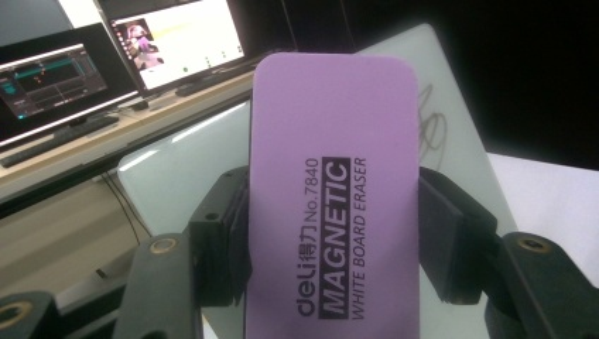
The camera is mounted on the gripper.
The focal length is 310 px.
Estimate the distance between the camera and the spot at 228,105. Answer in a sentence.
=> In this image, the depth of the spot at 228,105 is roughly 3.9 feet.
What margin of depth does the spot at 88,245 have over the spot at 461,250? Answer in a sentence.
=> The spot at 88,245 sits deeper in the scene than the spot at 461,250, by 3.8 feet.
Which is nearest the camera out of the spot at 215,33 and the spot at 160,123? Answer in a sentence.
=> Of the spot at 215,33 and the spot at 160,123, the one in front from the camera's view is the spot at 160,123.
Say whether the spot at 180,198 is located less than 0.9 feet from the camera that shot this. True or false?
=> true
